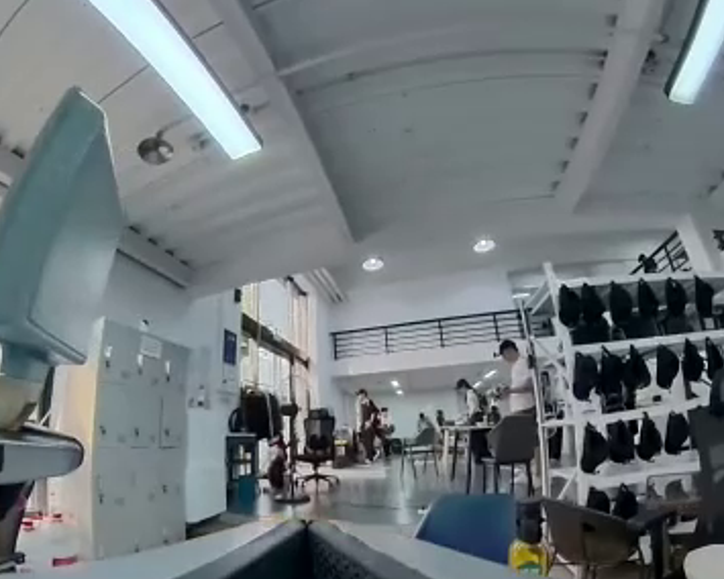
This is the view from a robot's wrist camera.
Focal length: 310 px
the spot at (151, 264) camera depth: 265.3 cm.
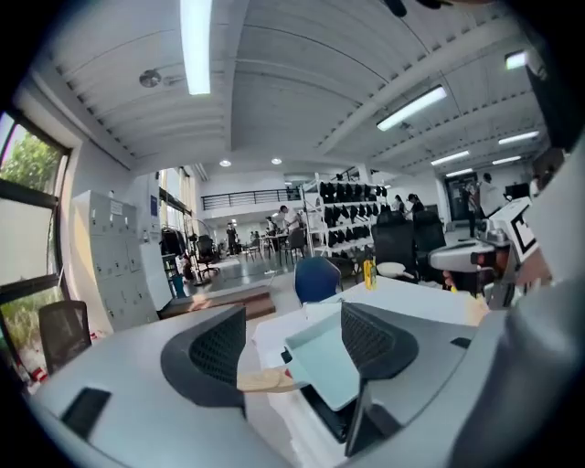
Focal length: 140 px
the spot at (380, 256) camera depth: 150.4 cm.
